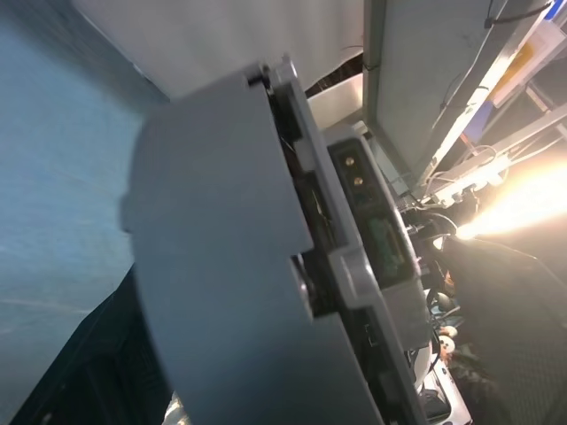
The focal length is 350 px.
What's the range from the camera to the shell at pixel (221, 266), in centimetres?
5.8
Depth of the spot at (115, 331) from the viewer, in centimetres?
6.5
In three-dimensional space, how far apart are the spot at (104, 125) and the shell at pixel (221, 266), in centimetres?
36.5
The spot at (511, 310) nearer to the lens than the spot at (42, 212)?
Yes.
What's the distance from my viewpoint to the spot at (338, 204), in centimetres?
6.2
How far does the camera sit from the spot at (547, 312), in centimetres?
6.5
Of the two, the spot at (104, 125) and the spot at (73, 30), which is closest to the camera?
spot at (104, 125)
